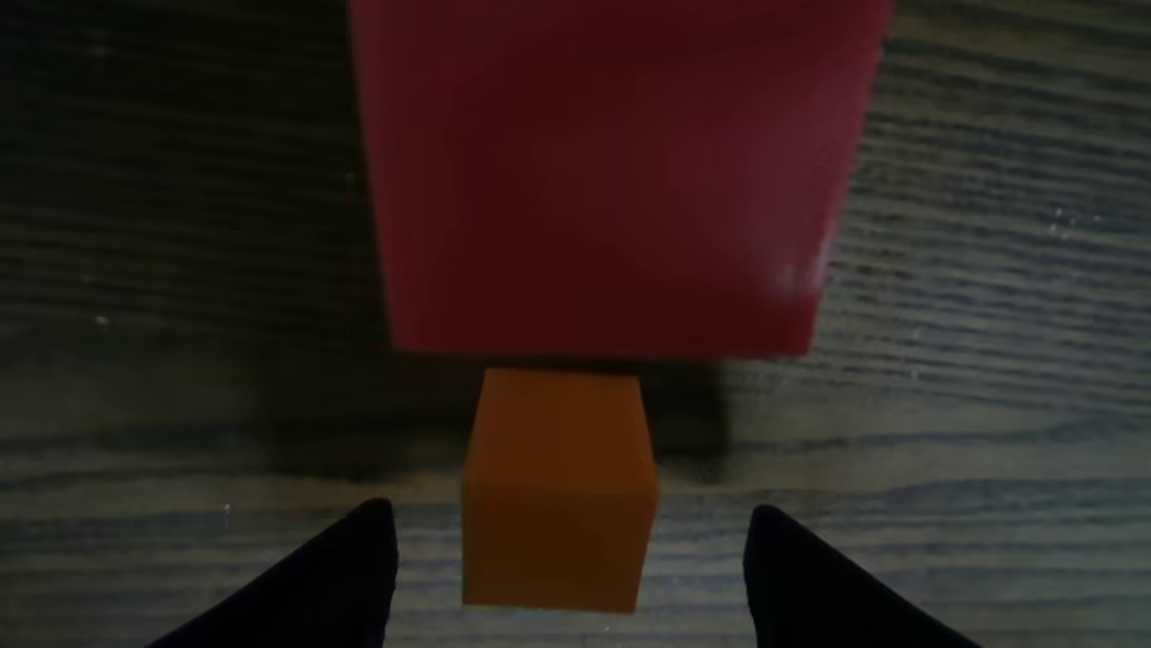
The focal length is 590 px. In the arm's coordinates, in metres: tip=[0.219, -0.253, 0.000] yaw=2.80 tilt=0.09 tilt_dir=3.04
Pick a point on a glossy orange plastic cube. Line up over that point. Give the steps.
Glossy orange plastic cube: pixel (562, 483)
Going straight down, the gripper lands at: (562, 486)
Error right in the picture ~ 0.000 m
Error up in the picture ~ 0.024 m
Picture right, in the arm's axes = (cos(yaw), sin(yaw)) = (cos(2.80), sin(2.80)) = (-0.942, 0.335)
Picture up, in the arm's axes = (-sin(yaw), cos(yaw)) = (-0.335, -0.942)
Move = error right * picture right + error up * picture up = 0.000 * (-0.942, 0.335) + 0.024 * (-0.335, -0.942) = (-0.008, -0.023) m
Goal = tip + move = (0.219, -0.253) + (-0.008, -0.023) = (0.211, -0.276) m
Length of the move = sqrt((-0.008)**2 + (-0.023)**2) = 0.024 m
Lined up already (within 0.02 m)? 0.024 >= 0.02, so no
